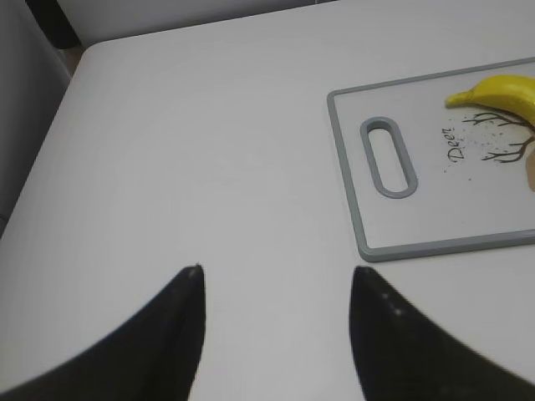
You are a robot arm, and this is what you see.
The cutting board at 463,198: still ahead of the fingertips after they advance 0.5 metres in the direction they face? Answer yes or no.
No.
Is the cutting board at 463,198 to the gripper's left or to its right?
Right.
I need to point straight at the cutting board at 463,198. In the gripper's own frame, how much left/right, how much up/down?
0.174 metres right / 0.069 metres down.
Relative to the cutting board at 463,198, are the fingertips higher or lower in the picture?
Lower.
